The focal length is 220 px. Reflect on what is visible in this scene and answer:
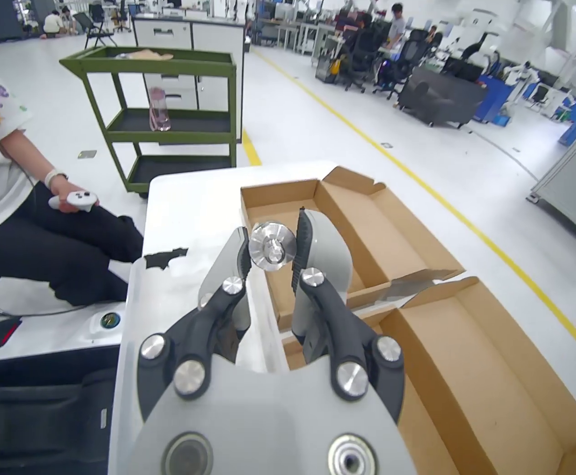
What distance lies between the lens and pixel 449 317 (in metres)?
0.40

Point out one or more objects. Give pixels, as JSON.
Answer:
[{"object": "shiny round metal disc", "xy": [272, 252]}]

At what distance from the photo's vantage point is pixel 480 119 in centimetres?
330.9

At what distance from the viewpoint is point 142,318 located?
35.8 cm

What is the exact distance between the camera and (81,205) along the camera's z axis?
0.53m

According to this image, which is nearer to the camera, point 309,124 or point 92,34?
point 309,124

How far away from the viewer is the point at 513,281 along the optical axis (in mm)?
1291

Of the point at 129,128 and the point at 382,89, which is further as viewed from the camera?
the point at 382,89

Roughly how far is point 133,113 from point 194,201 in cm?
110.1

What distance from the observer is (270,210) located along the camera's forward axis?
56.0 centimetres

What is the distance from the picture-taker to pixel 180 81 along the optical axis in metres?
1.51

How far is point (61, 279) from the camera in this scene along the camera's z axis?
512mm

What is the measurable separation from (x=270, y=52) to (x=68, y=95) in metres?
4.22

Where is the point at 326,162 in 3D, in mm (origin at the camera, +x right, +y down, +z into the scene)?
(130, -259, 741)

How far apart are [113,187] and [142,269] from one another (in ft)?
4.63

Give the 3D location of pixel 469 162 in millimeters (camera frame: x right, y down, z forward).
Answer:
(1994, -820, 2306)

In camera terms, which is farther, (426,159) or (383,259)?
(426,159)

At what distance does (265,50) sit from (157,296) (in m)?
6.19
